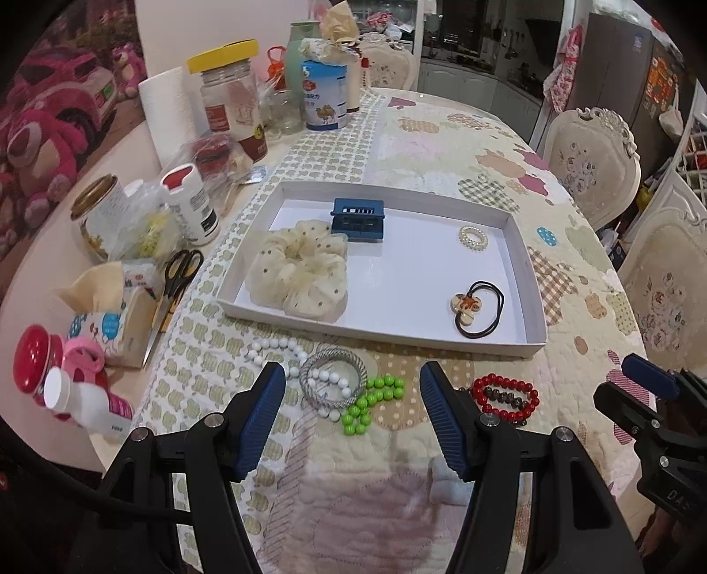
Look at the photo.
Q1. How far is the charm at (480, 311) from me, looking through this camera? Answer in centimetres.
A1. Close to 27.5 centimetres.

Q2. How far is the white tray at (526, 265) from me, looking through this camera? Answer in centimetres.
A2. Close to 28.6 centimetres.

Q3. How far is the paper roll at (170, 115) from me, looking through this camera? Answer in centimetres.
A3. Close to 29.3 centimetres.

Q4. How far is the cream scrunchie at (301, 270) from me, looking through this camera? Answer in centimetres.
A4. Close to 27.1 centimetres.

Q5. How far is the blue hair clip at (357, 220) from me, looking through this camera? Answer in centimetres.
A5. Close to 32.1 centimetres.

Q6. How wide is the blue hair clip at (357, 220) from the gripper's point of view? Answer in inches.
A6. Probably around 2.4 inches.

